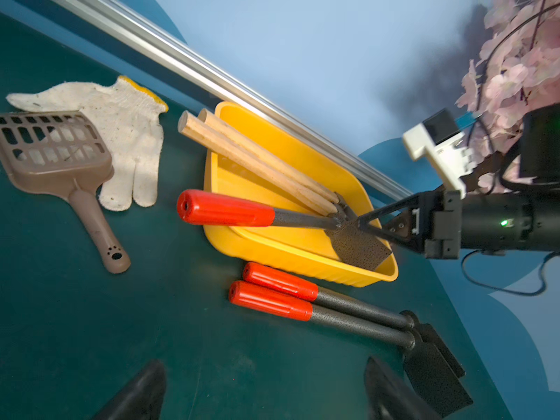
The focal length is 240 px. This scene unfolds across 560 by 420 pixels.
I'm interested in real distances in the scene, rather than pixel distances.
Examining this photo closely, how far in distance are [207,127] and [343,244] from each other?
0.301 m

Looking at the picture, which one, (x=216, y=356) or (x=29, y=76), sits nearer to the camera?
(x=216, y=356)

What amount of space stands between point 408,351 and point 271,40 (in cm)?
52.3

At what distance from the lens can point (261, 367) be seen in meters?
0.244

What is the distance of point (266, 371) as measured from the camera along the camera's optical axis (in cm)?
24.4

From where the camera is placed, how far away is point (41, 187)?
20.1cm

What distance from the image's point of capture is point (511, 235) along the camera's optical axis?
23.4 cm

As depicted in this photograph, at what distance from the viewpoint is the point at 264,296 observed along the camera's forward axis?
27.0 centimetres

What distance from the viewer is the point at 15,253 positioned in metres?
0.174

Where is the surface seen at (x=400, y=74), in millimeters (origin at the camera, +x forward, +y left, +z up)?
(470, -219, 231)

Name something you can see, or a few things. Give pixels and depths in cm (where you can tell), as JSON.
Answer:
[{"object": "red-gripped steel small hoe", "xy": [300, 220]}, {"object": "yellow plastic storage box", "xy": [296, 262], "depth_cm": 31.2}]

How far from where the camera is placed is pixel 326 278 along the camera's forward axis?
373mm

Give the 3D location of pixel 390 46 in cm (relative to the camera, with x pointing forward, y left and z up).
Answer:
(43.4, -18.4, 25.6)

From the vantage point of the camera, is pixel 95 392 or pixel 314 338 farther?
pixel 314 338

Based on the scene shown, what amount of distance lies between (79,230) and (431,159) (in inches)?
14.27

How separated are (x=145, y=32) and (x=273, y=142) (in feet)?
0.748

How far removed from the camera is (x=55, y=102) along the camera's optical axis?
0.844 feet

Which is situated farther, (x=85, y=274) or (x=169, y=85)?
(x=169, y=85)
